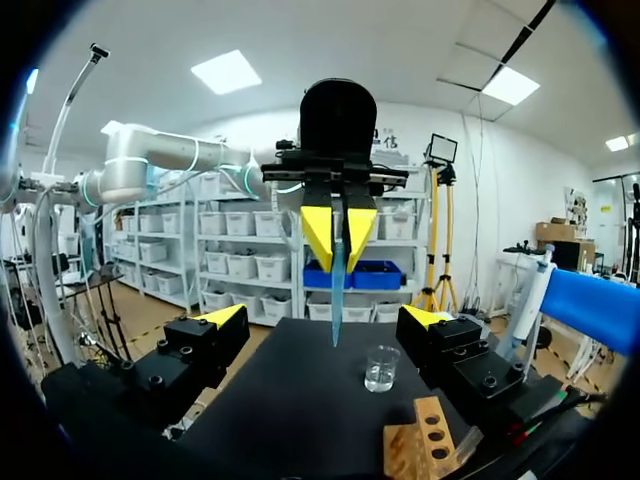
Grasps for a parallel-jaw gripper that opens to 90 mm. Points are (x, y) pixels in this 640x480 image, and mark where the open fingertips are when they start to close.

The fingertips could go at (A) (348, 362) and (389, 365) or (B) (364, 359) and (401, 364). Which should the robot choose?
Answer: B

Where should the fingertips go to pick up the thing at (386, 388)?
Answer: [[361, 364], [402, 367]]

